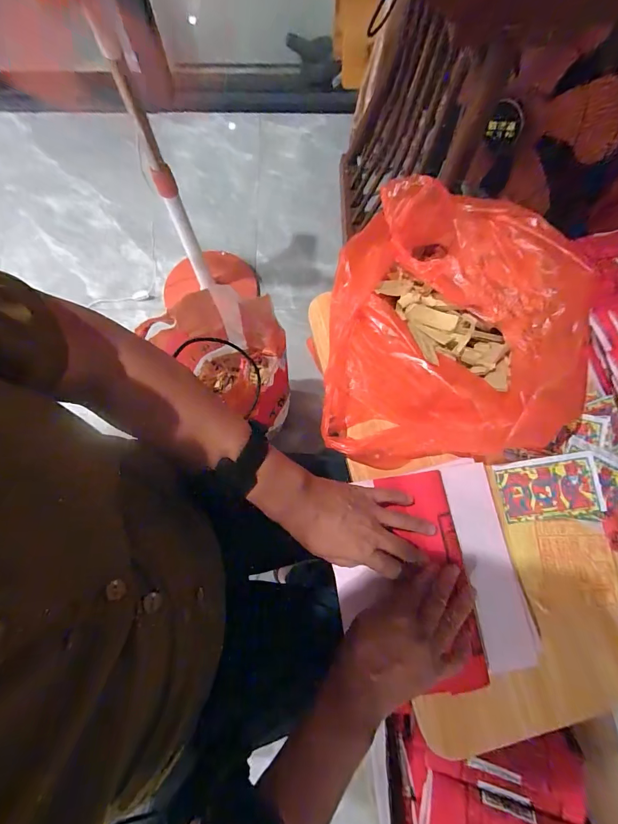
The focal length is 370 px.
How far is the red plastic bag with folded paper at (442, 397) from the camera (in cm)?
44.7
